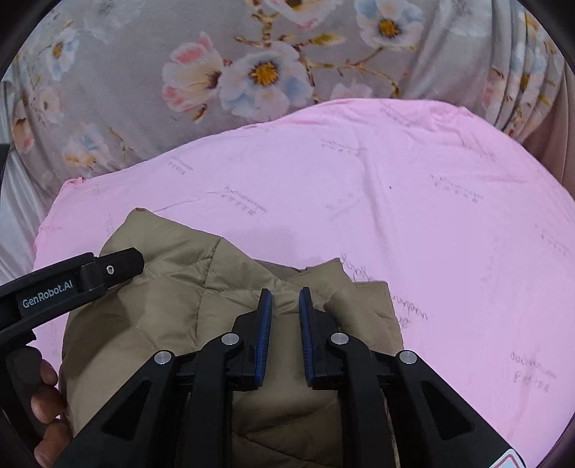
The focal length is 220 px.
straight-line distance the spot at (x=246, y=278) to the spot at (x=295, y=133) (cm): 41
true distance the spot at (x=424, y=269) to the spot at (x=258, y=206) (cm): 23
farther object (the spot at (x=258, y=206) | the spot at (x=295, y=133)): spot at (x=295, y=133)
depth to the spot at (x=294, y=141) (cm): 42
